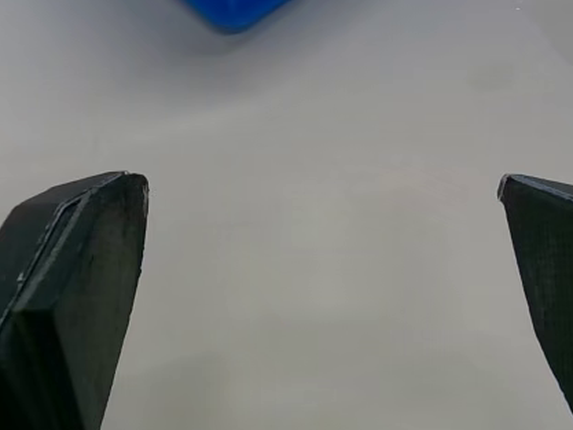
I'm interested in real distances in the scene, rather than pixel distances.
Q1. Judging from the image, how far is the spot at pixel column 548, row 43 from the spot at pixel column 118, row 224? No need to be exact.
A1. Straight line: 17 cm.

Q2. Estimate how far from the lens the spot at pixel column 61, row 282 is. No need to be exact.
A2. Close to 6 cm.

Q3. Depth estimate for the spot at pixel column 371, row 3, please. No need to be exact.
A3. About 20 cm from the camera.

